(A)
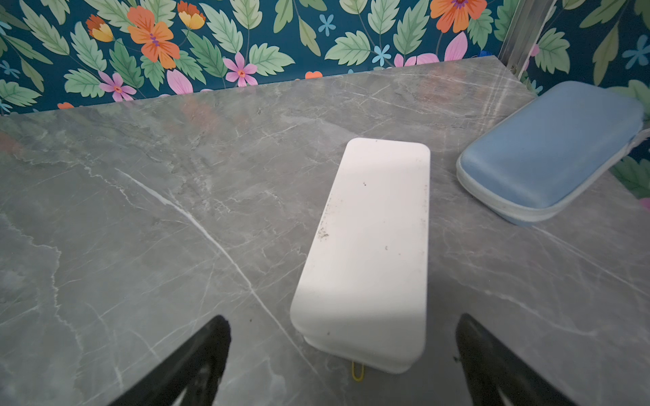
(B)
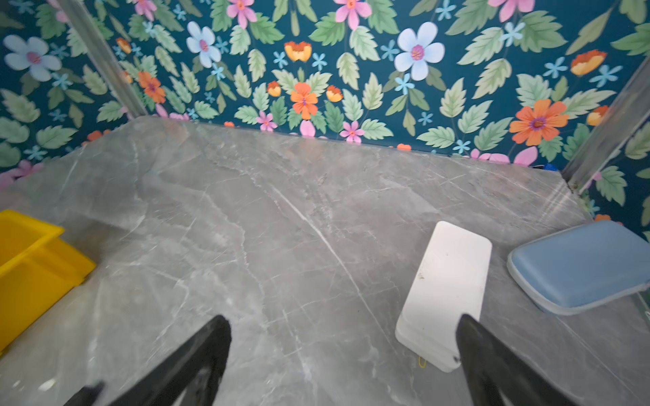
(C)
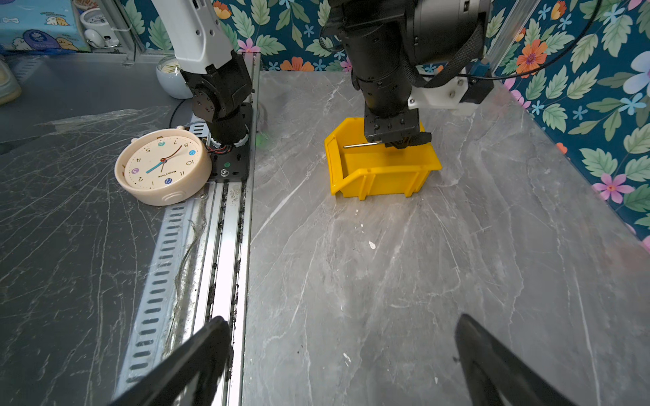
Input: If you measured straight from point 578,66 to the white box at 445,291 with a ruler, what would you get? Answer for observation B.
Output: 0.417 metres
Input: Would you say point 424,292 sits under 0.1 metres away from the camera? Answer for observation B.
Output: No
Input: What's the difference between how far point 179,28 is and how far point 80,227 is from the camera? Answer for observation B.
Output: 0.117 metres
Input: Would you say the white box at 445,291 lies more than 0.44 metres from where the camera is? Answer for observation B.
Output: No
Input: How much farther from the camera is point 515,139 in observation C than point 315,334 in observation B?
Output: 0.291 metres
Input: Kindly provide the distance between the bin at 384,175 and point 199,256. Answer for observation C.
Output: 0.298 metres
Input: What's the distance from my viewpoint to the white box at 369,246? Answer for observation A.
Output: 0.132 metres
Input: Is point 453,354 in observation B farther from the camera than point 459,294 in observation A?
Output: Yes
